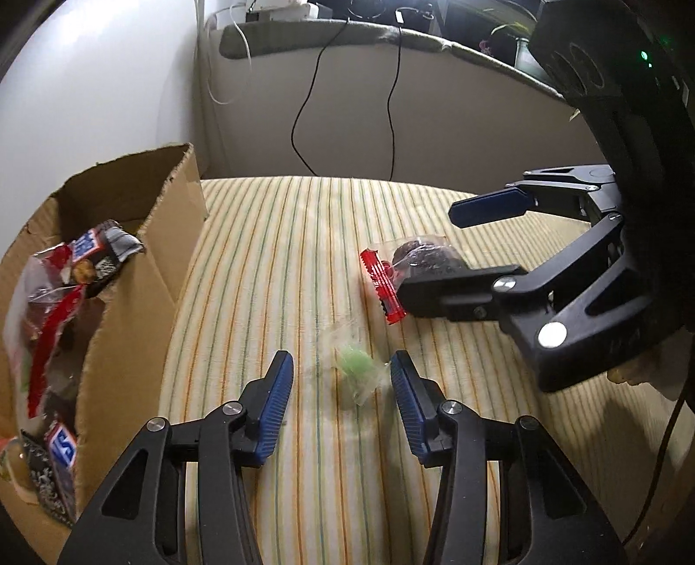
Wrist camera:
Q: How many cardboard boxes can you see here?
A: There is one cardboard box.
Q: What's the distance to the spot at <507, 360> from the camera position? Answer in cm.
A: 13.7
Q: Does the camera see the spot at <193, 355> at a greater distance than the cardboard box at <130, 313>?
A: yes
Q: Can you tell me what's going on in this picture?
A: Black gripper fingers reach over a striped cloth where a clear wrapper with something pale green and a dark round item in a red-edged clear wrapper lie, next to an open cardboard box holding packaged items.
Q: How far would I have to move to get from the spot at <203, 213> to the cardboard box at <130, 313> in a straight line? Answer in cm.
A: 12.5
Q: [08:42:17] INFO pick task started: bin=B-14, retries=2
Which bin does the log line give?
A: Bin B-14
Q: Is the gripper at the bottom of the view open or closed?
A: It's open.
